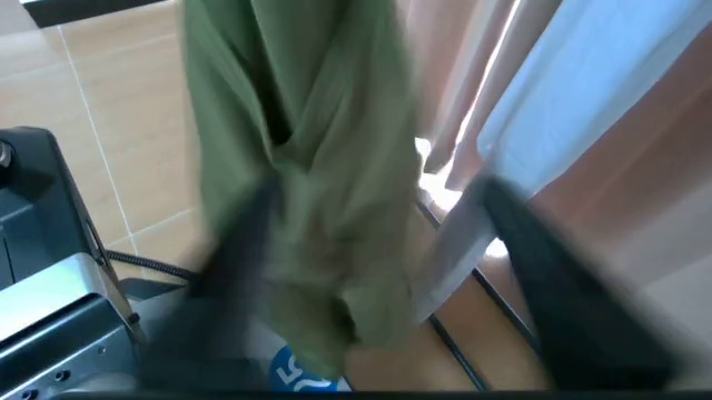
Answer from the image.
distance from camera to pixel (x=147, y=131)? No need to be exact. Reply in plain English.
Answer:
Maybe 113 centimetres.
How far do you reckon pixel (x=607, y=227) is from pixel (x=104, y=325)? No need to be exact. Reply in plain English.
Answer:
Roughly 69 centimetres.
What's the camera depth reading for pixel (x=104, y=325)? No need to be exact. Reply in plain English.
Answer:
Roughly 35 centimetres from the viewpoint.
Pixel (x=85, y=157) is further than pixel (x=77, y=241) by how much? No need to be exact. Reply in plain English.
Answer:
Around 72 centimetres deeper.
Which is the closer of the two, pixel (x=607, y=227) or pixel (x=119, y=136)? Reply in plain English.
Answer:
Pixel (x=607, y=227), by the look of it.
